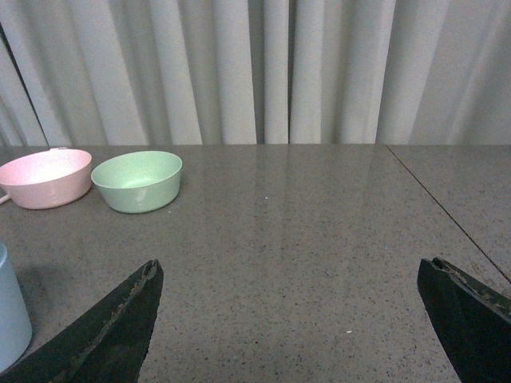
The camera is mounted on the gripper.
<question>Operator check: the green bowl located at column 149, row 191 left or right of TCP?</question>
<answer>Left, judging by the image.</answer>
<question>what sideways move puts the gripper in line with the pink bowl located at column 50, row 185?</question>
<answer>Something like 27.0 cm to the left.</answer>
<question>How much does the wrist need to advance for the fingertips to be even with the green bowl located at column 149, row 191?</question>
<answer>I'd say 26.4 cm.</answer>
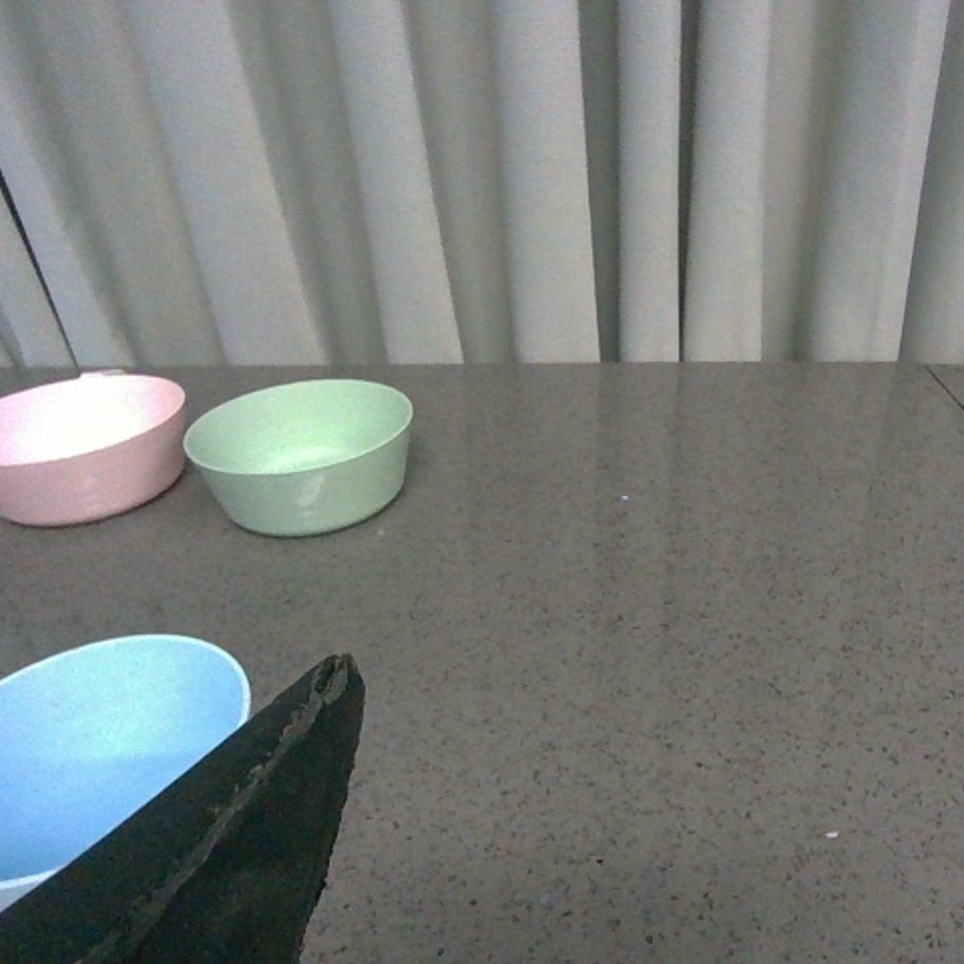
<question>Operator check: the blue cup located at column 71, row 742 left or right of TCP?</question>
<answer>Left, judging by the image.</answer>
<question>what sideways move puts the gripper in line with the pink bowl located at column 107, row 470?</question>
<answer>Something like 26.3 cm to the left.</answer>
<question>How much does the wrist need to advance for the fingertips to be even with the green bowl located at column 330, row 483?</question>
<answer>I'd say 26.5 cm.</answer>
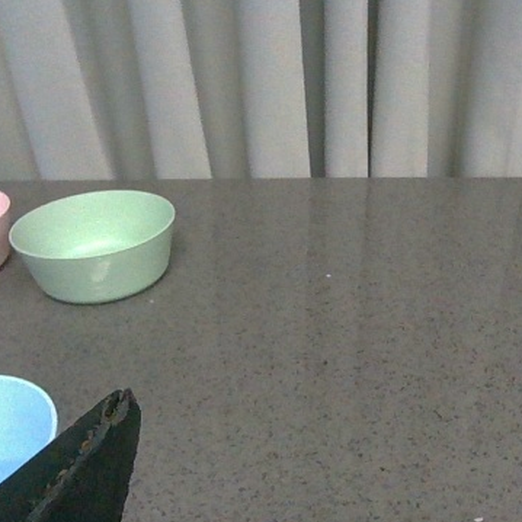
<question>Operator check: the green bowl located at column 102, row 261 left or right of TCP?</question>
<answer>Left, judging by the image.</answer>
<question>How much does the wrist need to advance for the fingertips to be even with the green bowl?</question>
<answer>I'd say 26.0 cm.</answer>
